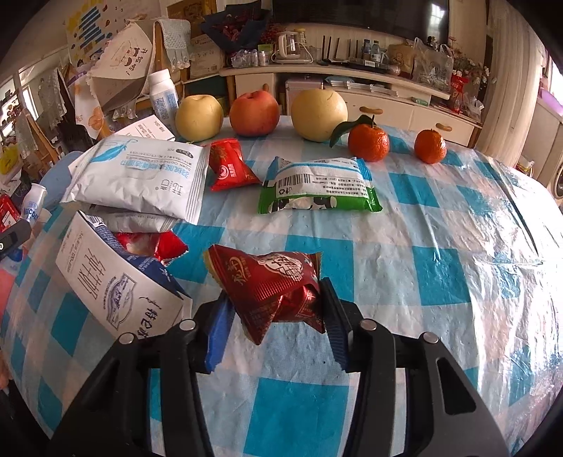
(1) What's the camera depth reading for the spot at pixel column 377, row 301?
Solution: 13.7 cm
(2) depth from camera for the red apple @ column 254, row 113
Solution: 27.0 cm
(3) In terms of distance from the camera, does the milk carton @ column 113, row 281 exceed the green packet @ column 318, row 186? Return a boolean.
Solution: false
(4) I need to know which is nearer the camera, the red snack wrapper @ column 271, row 281 or the spot at pixel column 308, row 72.
Solution: the red snack wrapper @ column 271, row 281
(5) What is the distance between the red snack wrapper @ column 271, row 281 and the milk carton @ column 113, row 281, measured point to point?
Solution: 10.6 cm
